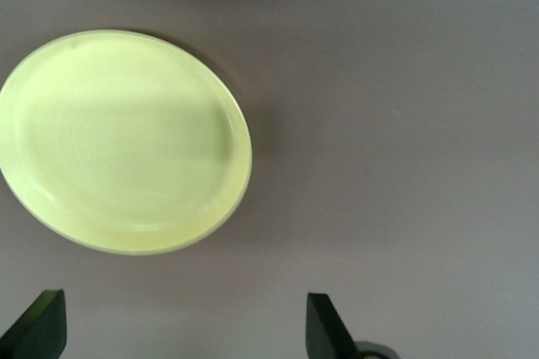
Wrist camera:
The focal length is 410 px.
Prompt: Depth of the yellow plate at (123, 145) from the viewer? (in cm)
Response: 30.9 centimeters

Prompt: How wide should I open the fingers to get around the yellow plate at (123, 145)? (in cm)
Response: 18.8 centimeters

